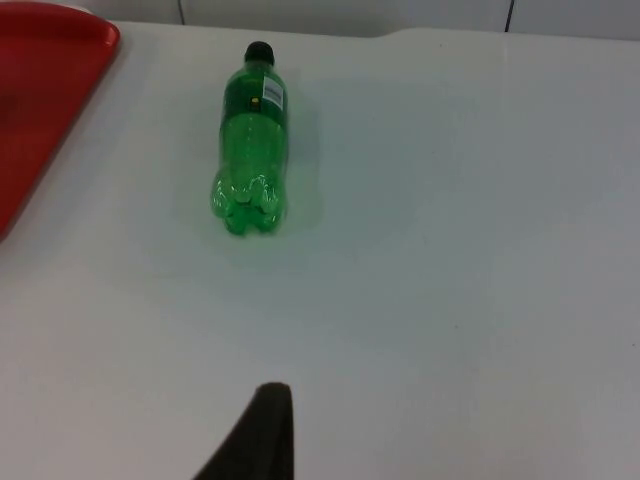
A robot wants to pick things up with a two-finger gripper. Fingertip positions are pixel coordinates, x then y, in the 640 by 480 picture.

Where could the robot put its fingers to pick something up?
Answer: [[209, 145], [298, 144]]

